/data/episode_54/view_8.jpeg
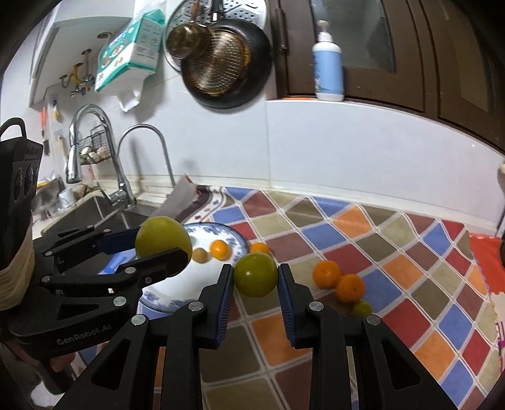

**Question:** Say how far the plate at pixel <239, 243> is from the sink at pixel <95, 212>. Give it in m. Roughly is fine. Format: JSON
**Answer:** {"estimate_m": 0.70}

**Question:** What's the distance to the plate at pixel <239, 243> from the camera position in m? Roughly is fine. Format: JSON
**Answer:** {"estimate_m": 0.35}

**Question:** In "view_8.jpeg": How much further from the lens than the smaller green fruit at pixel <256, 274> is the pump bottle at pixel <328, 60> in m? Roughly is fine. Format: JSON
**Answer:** {"estimate_m": 0.16}

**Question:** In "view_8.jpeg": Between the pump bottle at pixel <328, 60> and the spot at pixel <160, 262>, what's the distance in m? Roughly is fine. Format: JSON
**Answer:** {"estimate_m": 0.42}

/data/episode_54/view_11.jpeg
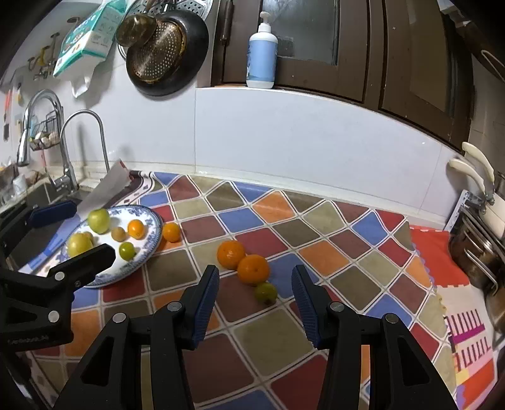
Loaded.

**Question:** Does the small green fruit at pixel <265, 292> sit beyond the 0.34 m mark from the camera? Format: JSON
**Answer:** {"estimate": false}

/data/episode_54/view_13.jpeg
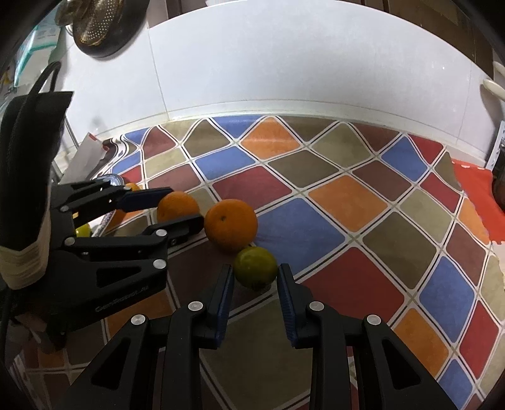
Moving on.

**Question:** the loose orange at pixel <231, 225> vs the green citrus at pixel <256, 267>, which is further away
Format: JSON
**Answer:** {"estimate": "loose orange"}

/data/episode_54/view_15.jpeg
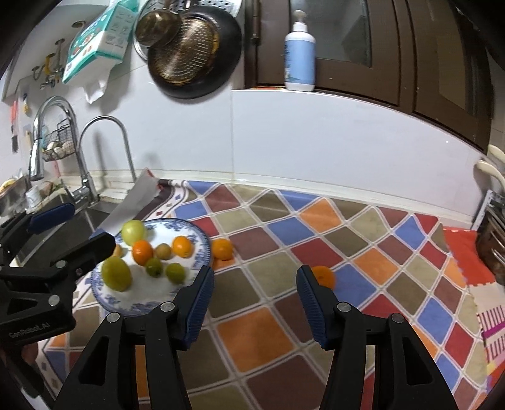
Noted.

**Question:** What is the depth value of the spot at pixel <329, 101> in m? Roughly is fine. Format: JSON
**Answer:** {"estimate_m": 0.30}

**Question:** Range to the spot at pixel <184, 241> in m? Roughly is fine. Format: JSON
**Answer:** {"estimate_m": 0.29}

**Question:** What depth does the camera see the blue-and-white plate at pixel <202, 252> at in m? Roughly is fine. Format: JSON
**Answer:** {"estimate_m": 0.29}

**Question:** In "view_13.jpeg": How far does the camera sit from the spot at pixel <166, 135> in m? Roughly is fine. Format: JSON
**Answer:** {"estimate_m": 0.32}

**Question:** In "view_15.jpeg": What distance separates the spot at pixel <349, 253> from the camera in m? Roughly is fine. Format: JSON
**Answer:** {"estimate_m": 0.31}

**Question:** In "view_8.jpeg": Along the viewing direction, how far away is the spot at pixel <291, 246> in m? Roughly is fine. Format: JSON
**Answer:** {"estimate_m": 0.35}

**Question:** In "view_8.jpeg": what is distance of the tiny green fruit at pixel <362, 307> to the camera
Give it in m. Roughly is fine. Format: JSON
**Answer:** {"estimate_m": 0.20}

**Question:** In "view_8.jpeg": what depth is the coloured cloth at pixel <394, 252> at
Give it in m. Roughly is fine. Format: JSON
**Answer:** {"estimate_m": 0.30}

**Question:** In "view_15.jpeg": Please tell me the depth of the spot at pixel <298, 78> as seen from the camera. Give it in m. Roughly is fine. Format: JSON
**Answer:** {"estimate_m": 0.30}

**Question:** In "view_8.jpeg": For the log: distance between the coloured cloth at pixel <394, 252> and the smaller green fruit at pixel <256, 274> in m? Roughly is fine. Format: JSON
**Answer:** {"estimate_m": 0.33}

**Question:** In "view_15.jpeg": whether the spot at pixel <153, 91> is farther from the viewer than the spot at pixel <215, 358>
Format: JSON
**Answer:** {"estimate": true}

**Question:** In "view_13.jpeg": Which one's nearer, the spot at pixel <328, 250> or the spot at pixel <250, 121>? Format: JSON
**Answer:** {"estimate": "spot at pixel <328, 250>"}

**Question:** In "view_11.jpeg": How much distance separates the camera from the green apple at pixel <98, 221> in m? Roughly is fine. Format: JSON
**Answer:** {"estimate_m": 0.27}

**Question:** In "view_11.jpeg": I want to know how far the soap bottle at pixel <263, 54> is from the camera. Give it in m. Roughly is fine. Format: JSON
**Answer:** {"estimate_m": 0.29}

